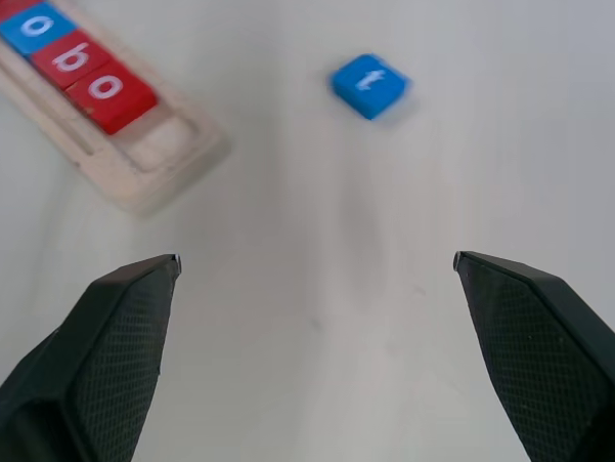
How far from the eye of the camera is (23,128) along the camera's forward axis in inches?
7.53

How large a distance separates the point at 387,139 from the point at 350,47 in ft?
0.20

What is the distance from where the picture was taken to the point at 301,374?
0.16 metres

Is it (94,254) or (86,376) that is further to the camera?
(94,254)

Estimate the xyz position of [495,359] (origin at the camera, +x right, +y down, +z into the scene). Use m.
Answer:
(0.039, 0.027, 0.084)

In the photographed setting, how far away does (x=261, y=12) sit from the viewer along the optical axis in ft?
0.76

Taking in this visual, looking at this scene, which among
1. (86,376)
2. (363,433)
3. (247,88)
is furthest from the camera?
(247,88)

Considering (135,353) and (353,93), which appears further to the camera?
(353,93)

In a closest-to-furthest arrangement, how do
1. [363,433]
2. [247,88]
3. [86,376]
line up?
[86,376]
[363,433]
[247,88]

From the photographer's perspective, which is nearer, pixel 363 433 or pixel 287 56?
pixel 363 433

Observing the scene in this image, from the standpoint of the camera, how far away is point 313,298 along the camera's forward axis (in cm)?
17.0

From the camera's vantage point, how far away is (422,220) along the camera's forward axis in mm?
185

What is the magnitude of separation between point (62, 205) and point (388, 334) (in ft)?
0.50

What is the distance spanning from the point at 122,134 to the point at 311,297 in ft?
0.39

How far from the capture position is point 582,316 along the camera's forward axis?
0.217 feet

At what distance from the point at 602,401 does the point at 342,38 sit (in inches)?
8.48

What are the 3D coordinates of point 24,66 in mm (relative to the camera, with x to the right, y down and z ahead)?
(-142, -83, 198)

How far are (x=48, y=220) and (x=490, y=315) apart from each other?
179 millimetres

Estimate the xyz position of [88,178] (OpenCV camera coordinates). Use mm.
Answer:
(-101, -24, 184)

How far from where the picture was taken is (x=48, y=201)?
0.585 feet

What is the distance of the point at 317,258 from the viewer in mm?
176

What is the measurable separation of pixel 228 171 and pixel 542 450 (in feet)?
0.52

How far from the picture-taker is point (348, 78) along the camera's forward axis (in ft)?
0.67
